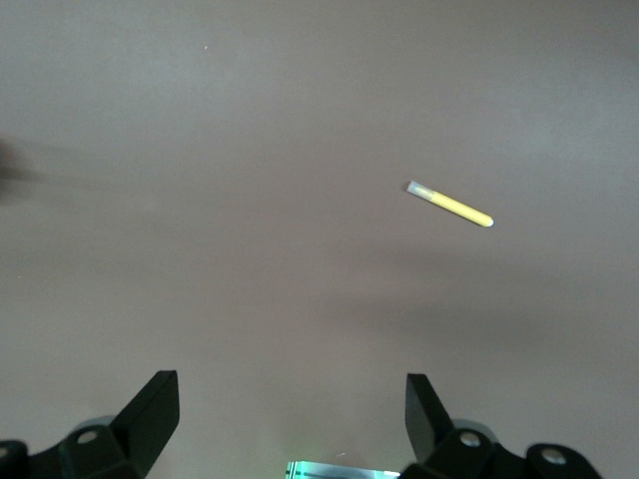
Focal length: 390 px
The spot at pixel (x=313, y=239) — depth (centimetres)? about 56.4 cm
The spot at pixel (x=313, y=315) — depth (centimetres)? about 59.4 cm
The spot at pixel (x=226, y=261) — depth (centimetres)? about 57.1 cm
